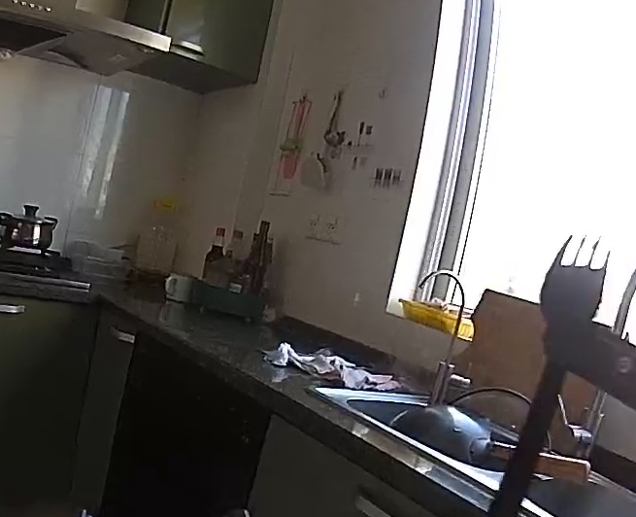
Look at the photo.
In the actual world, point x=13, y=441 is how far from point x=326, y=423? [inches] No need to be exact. Approx. 47 in.
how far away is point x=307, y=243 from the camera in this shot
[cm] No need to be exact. Approx. 193 cm.
